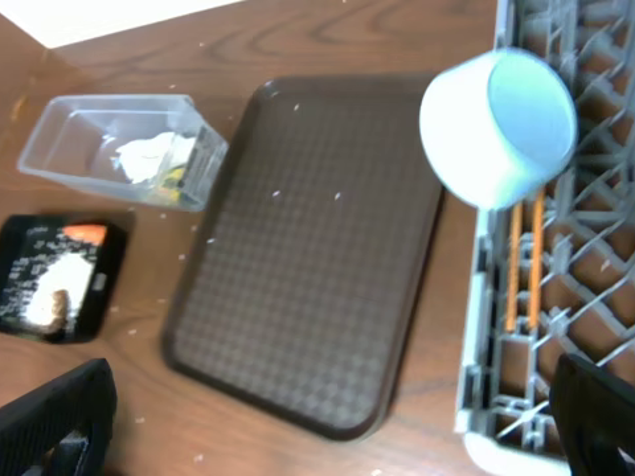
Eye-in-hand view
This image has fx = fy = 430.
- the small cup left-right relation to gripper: right
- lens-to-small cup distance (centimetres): 28.1
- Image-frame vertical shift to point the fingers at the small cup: up
